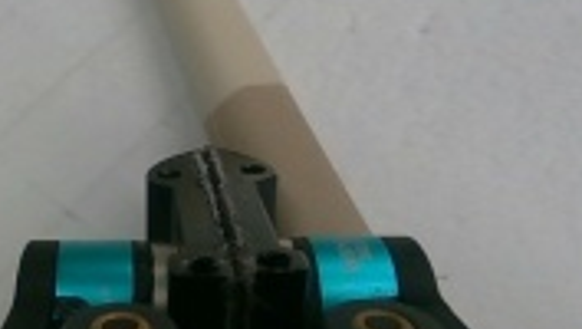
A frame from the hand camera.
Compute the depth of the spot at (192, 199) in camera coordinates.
85 millimetres or so.
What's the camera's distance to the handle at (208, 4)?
136 millimetres from the camera.
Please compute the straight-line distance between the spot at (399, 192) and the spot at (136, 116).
Around 46 millimetres.
